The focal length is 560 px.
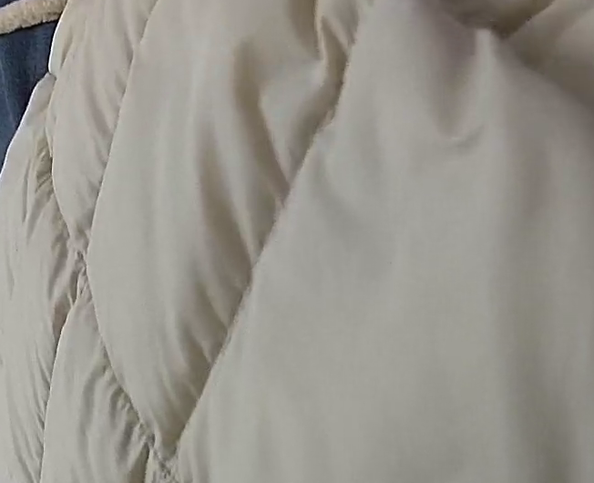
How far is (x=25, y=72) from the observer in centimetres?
27.9

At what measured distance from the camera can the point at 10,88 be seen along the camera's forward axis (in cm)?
28.4

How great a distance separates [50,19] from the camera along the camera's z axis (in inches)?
10.16

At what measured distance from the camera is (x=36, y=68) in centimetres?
27.6

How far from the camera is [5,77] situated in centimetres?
28.3
